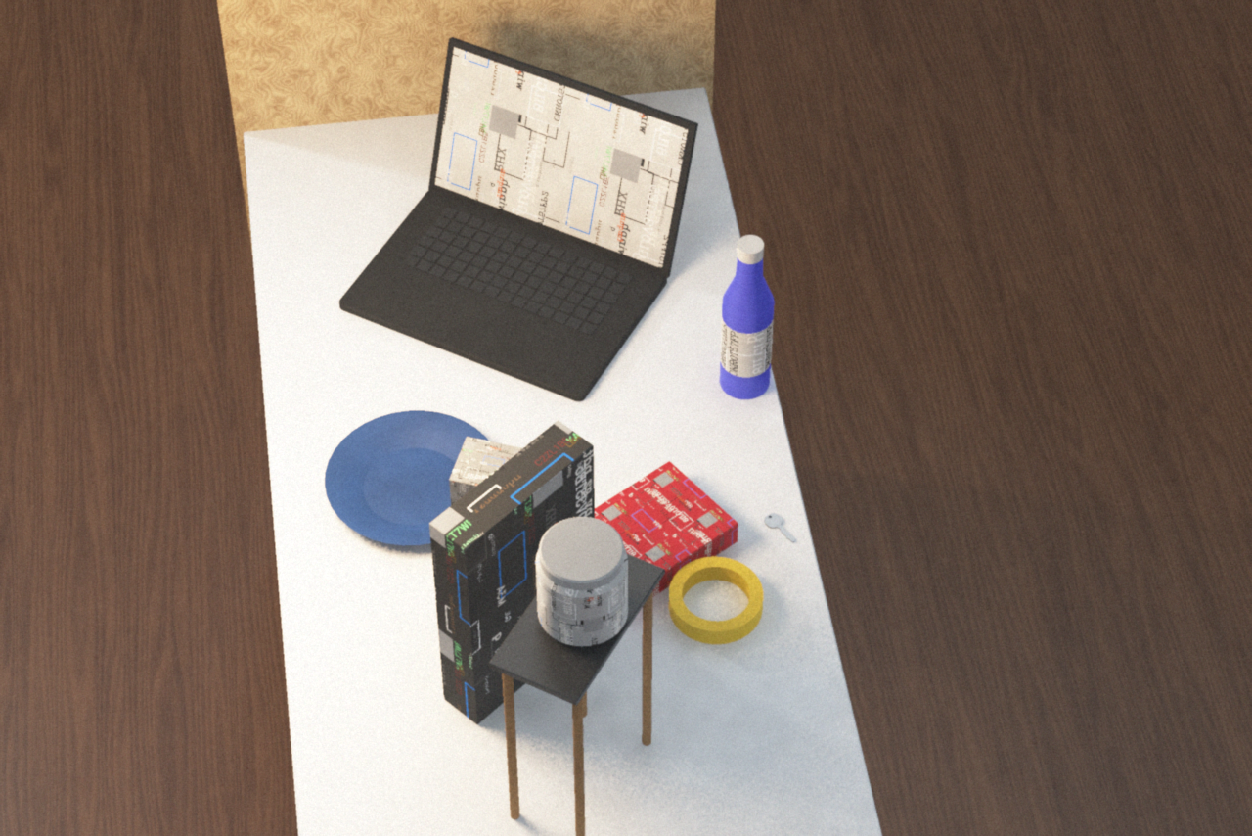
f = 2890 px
The distance from the camera to the box near column 501, row 558 is 3.0 m.
The distance from the bottle near column 746, row 325 to the laptop near column 533, row 224 is 0.4 m.
Seen from the camera, of the spot at pixel column 634, row 538 and the spot at pixel column 980, row 534 the further one is the spot at pixel column 980, row 534.
Straight-line distance, the spot at pixel column 448, row 211 to the box near column 501, row 558: 0.8 m.
Out of the bottle near column 746, row 325 and the spot at pixel column 134, row 410, the one further from the camera is the spot at pixel column 134, row 410.
From the spot at pixel column 634, row 538 to the spot at pixel column 660, row 63 it is 0.8 m.
